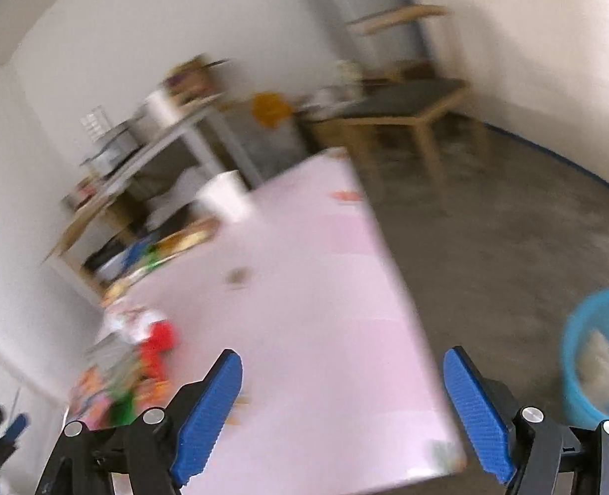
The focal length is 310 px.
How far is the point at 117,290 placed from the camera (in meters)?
0.637

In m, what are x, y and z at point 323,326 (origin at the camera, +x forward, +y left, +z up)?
(0.255, -0.016, -0.067)

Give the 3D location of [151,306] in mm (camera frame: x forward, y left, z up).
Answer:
(468, 263, -93)

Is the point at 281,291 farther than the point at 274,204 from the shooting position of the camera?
No

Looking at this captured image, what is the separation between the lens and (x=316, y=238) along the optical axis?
369mm

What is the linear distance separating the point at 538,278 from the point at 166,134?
4.436 feet

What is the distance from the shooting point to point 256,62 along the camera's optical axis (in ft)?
6.505

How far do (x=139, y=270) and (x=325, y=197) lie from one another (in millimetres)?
449

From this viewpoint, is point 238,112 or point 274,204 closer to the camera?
point 274,204

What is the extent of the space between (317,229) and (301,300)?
119 mm

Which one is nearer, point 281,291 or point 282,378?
point 282,378

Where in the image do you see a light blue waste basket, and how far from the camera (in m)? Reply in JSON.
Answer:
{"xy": [579, 341], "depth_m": 0.320}

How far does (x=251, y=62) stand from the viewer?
1979mm

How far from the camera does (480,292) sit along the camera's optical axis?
0.694 meters

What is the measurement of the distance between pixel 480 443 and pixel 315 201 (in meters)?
0.411

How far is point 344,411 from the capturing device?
0.184m

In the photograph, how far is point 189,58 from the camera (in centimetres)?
189.7

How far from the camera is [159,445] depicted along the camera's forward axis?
6.2cm
